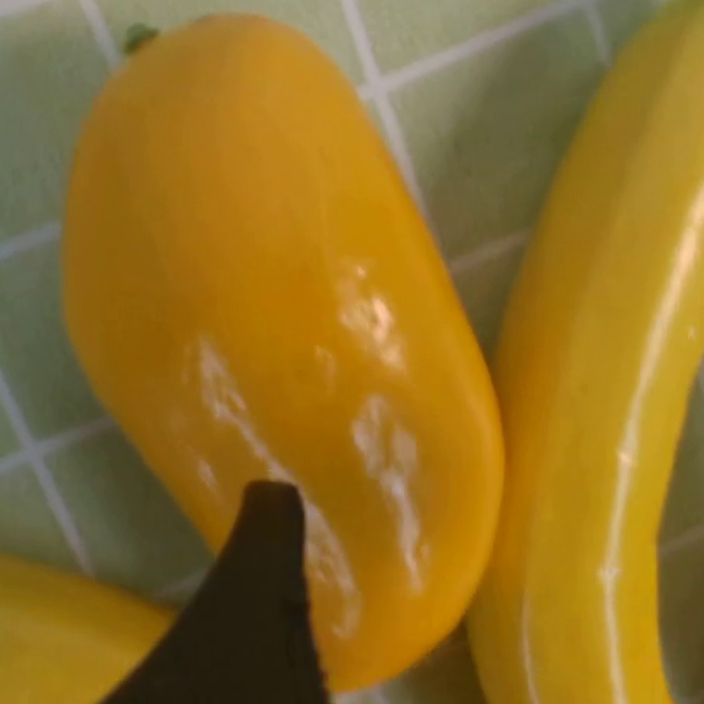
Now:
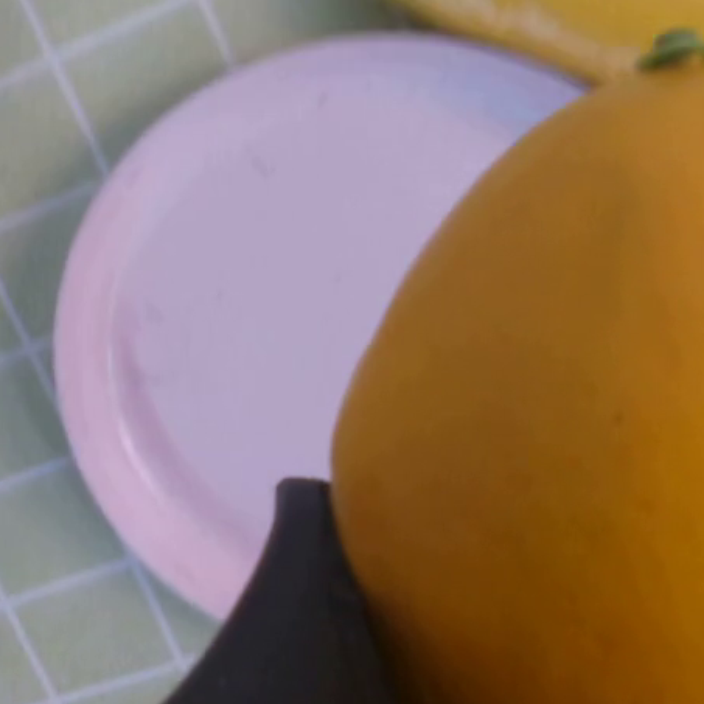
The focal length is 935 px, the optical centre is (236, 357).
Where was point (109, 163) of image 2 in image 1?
out of view
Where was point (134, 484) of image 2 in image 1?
out of view
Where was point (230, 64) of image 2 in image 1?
out of view
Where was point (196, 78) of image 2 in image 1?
out of view
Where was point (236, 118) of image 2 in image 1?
out of view
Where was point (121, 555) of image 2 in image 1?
out of view
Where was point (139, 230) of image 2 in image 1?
out of view
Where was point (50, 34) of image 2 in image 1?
out of view
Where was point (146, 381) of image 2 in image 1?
out of view
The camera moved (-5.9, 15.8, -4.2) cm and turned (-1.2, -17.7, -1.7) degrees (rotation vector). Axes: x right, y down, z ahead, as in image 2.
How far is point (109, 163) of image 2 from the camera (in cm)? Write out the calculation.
In image 1: out of view, so can't triangulate
Estimated depth ≈ 28.1 cm
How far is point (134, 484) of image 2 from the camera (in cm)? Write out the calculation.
In image 1: out of view, so can't triangulate
Estimated depth ≈ 28.6 cm
